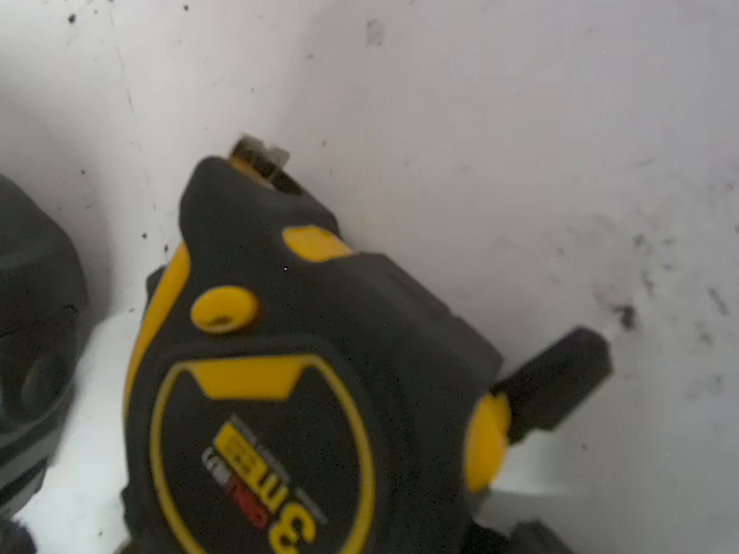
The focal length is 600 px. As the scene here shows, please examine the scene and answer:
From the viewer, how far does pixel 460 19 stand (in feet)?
0.35

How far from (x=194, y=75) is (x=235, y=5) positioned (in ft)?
0.05

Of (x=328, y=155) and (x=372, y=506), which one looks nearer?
(x=372, y=506)

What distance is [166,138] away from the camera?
0.12 metres

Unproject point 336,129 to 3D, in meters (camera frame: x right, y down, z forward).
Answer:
(-0.007, -0.027, 0.115)

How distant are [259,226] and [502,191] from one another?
4.5 centimetres

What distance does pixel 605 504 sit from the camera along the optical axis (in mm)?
117

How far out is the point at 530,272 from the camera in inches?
4.44

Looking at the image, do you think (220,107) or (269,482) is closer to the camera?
(269,482)

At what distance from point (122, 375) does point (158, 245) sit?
3.2cm

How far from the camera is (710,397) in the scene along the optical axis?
0.11m

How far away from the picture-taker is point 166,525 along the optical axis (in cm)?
9.7

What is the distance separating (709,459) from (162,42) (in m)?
0.12

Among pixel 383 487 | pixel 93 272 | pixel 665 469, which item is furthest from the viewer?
pixel 93 272

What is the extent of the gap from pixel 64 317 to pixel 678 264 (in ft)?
0.37

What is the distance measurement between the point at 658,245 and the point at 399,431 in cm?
5.4

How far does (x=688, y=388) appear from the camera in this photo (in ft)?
0.36

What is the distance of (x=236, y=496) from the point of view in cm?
9.2

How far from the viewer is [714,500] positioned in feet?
0.37

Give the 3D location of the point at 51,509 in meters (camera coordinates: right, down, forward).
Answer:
(-0.085, 0.058, 0.152)

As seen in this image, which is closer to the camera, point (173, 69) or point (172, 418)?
point (172, 418)

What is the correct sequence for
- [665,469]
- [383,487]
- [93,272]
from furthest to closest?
[93,272] → [665,469] → [383,487]

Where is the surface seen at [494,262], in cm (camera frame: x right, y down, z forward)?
(2.1, -0.3, 11.4)
